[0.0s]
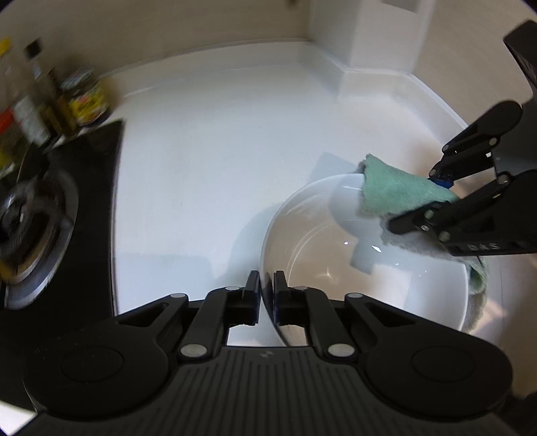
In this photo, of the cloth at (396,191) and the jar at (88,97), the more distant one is the jar.
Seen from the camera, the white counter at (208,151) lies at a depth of 0.309 m.
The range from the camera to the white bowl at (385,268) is 0.206 m.
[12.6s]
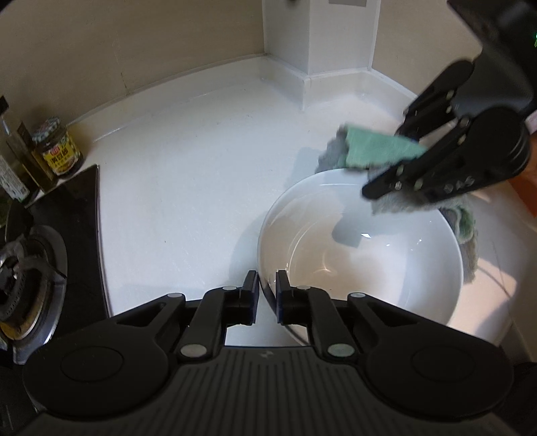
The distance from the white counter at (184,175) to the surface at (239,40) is 0.295 m.
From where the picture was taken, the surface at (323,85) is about 0.373 m away.
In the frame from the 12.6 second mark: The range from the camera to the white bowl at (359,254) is 0.220 m.
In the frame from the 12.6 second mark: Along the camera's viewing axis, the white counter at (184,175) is 0.310 m out.
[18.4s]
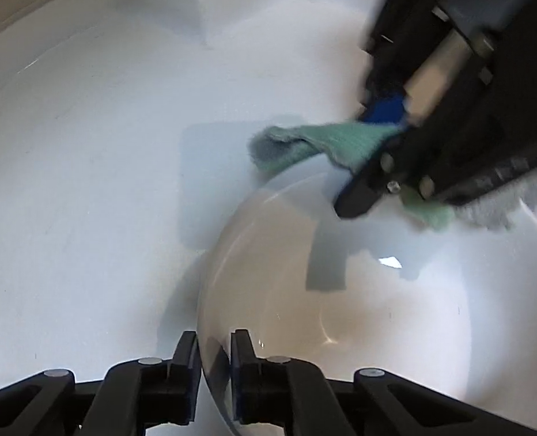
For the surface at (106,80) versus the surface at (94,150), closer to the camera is the surface at (94,150).
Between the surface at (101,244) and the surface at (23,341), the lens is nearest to the surface at (23,341).
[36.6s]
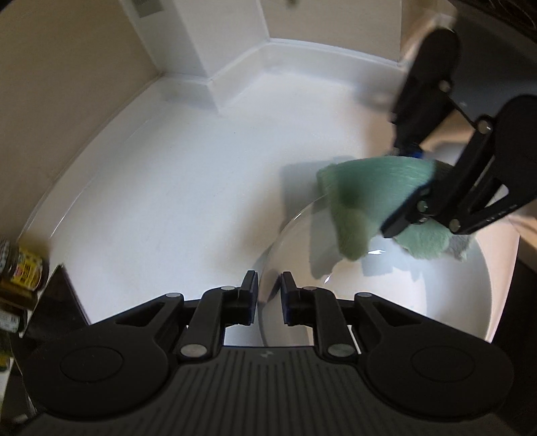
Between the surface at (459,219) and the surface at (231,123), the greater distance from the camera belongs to the surface at (231,123).
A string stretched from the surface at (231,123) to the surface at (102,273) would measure 0.275 m.
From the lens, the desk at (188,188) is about 0.299 m away.
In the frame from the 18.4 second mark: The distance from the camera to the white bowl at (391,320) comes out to 0.210 m.
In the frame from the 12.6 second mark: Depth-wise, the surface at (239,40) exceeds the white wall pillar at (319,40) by 0.073 m.
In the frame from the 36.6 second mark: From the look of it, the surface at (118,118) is 0.355 m from the camera.
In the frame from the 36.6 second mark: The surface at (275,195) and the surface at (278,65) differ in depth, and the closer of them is the surface at (275,195).
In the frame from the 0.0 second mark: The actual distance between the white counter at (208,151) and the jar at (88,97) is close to 0.241 m.
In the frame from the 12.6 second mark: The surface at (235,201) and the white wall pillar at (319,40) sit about 0.283 m from each other.
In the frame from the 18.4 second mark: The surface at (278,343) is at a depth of 0.200 m.
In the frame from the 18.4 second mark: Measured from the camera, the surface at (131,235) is 0.244 m away.
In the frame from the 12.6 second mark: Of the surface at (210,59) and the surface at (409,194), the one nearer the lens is the surface at (409,194).
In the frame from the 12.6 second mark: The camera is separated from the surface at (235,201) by 0.283 m.
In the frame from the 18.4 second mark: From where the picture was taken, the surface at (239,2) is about 0.375 m away.
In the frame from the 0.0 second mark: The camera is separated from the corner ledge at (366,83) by 0.349 m.
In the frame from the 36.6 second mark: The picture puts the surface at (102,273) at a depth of 0.269 m.
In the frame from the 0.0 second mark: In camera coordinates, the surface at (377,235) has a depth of 0.209 m.
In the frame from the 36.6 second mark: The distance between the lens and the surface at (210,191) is 0.288 m.
